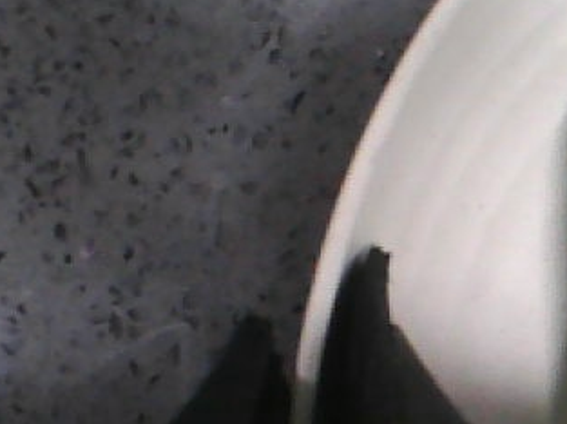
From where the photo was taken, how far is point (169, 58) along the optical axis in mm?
141

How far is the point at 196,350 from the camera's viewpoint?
0.139 m

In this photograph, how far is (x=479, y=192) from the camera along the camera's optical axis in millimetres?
148

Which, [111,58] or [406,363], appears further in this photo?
[111,58]

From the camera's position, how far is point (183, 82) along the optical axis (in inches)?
5.55

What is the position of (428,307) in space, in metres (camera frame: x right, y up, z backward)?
(0.024, -0.016, -0.145)

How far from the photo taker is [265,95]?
143mm

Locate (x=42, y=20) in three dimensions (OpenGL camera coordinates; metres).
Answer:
(-0.037, 0.029, -0.138)

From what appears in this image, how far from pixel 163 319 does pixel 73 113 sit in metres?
0.035

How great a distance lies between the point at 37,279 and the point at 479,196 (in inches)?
2.83

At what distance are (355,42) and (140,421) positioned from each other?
69 millimetres

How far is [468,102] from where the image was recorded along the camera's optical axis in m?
0.141

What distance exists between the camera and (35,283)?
0.445ft

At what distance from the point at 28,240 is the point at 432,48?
0.066 meters

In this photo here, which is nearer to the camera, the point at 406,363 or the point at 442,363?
the point at 406,363

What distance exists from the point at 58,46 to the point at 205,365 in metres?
0.054

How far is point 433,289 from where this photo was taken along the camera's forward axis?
145mm

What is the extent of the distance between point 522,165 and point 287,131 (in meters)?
0.041

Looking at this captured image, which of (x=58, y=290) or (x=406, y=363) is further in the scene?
(x=58, y=290)

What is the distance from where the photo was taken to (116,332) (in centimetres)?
13.7

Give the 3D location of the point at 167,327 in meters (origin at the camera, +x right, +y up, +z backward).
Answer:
(-0.018, -0.018, -0.139)
